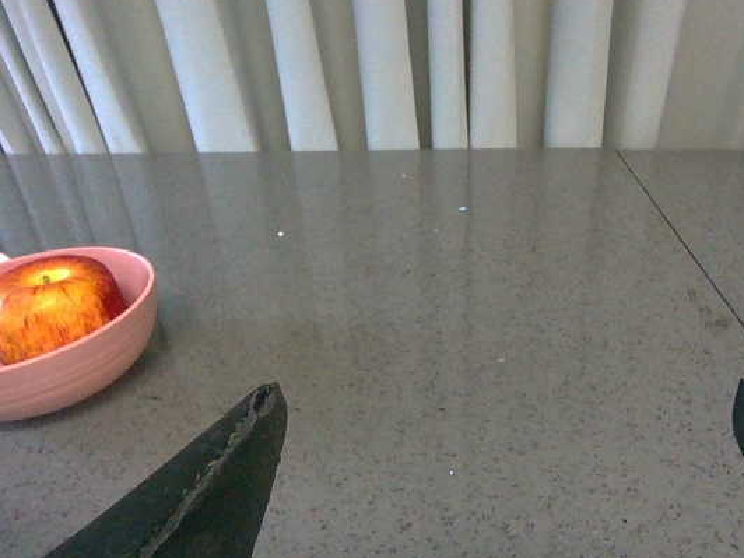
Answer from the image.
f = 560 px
[request] how far sideways is the bowl at pixel 83,355 from the tool tip
[reply] Left by 20.5 cm.
[request] how far till the fingertips are even with the bowl at pixel 83,355
[reply] 15.7 cm.
[request] How much do the fingers need to go left or right to get in line with the apple at pixel 55,304?
[reply] Left by 23.9 cm.
[request] How far forward along the gripper's pointing direction does the apple at pixel 55,304 sit relative to the gripper's fingertips?
[reply] 19.3 cm.
